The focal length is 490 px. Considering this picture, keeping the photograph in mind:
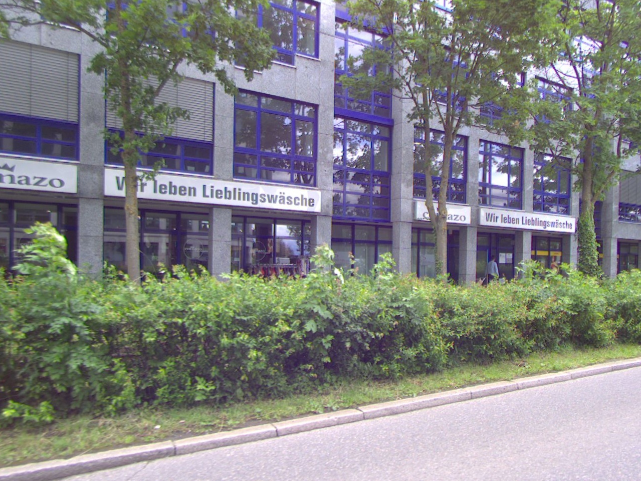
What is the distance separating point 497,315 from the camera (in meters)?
6.98

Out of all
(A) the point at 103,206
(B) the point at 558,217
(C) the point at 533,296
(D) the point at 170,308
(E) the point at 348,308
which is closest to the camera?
(D) the point at 170,308

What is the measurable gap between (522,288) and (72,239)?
1350 centimetres

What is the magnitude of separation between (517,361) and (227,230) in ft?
33.9

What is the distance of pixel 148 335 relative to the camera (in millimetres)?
4637

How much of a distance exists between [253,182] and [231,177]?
0.74 m

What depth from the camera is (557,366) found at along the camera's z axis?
23.6 feet

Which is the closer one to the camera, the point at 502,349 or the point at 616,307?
the point at 502,349

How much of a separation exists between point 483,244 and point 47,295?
23867 mm

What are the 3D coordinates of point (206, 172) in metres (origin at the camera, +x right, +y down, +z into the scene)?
(-3.53, -2.00, 15.29)

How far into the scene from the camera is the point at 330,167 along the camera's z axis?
18.4 meters

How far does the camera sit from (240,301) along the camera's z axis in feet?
17.0

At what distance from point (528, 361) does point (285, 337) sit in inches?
157

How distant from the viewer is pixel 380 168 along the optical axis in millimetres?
20054

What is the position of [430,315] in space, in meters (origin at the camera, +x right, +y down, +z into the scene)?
(1.49, 0.98, 6.63)

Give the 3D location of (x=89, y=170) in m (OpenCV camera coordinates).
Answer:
(-6.29, -1.81, 13.40)

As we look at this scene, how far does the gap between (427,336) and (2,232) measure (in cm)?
1370

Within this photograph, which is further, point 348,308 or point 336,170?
point 336,170

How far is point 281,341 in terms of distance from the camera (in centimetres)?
544

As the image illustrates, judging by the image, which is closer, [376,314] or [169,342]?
[169,342]

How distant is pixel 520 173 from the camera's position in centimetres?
2319

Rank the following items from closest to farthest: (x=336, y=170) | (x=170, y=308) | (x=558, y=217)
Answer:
(x=170, y=308) < (x=336, y=170) < (x=558, y=217)

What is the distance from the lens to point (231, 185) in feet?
50.5
